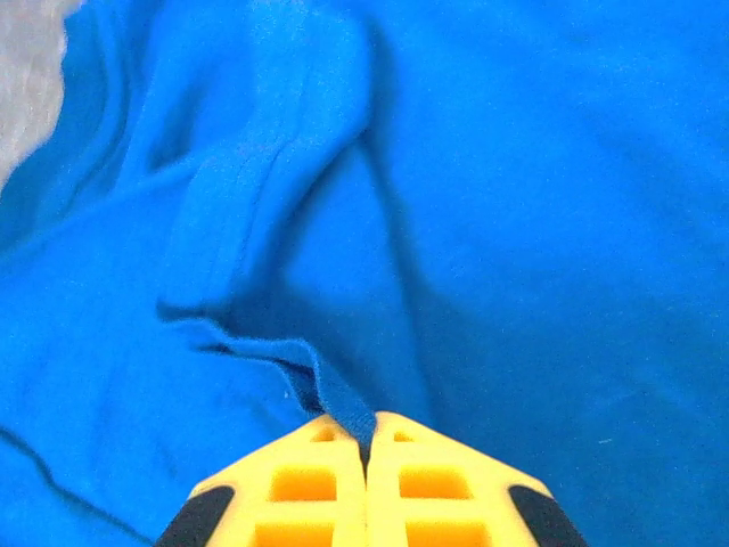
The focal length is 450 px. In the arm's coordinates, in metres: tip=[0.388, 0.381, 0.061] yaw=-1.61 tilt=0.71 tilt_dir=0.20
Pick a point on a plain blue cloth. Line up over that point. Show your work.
Plain blue cloth: pixel (444, 213)
Going straight down, the gripper lands at: (391, 423)
Offset right in the picture ≈ 0.017 m
Offset up in the picture ≈ 0.059 m
Picture right, in the arm's axes = (cos(yaw), sin(yaw)) = (cos(-1.61), sin(-1.61)) = (-0.039, -0.999)
Picture up, in the arm's axes = (-sin(yaw), cos(yaw)) = (0.999, -0.039)
Move = offset right × picture right + offset up × picture up = 0.017 × (-0.039, -0.999) + 0.059 × (0.999, -0.039) = (0.058, -0.019) m
New position = tip + move = (0.388, 0.381) + (0.058, -0.019) = (0.446, 0.362) m
Distance to move = √(0.058² + (-0.019)²) = 0.061 m
Lined up already (within 0.02 m)? 0.061 ≥ 0.02, so no
